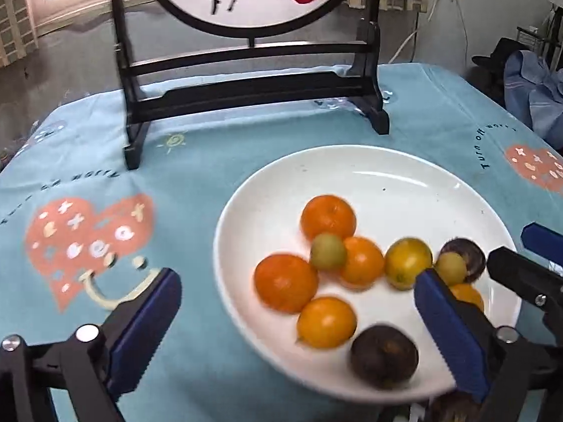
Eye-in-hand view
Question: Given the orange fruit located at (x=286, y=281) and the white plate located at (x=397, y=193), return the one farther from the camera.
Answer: white plate

